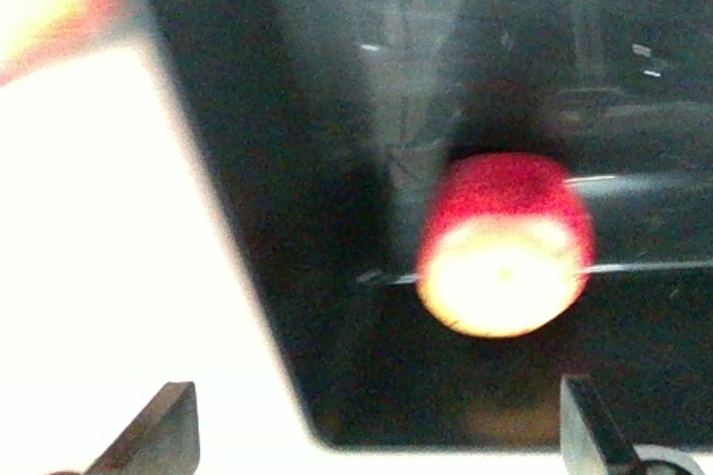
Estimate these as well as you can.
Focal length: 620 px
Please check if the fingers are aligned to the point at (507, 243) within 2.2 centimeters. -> no
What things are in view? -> A round red and pale yellow object, a black bin or tray, a white surface, and two gripper fingers.
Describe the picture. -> A blurry view from above shows a rounded red and pale yellow object in a glossy black container on a bright white surface, with gripper fingers at the bottom edge.
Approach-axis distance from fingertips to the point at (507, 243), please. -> Around 7.5 centimeters to go.
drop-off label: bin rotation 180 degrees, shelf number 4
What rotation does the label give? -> 180 degrees
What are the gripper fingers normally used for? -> They are used for grasping and holding objects.
